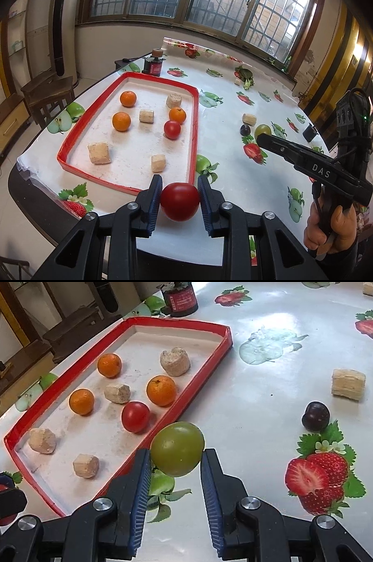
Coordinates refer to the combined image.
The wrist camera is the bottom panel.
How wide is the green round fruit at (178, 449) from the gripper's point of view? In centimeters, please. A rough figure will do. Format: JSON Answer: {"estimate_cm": 3}
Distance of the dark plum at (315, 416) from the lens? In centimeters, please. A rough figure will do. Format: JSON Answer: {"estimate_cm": 20}
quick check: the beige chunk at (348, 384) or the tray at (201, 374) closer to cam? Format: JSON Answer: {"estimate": "beige chunk"}
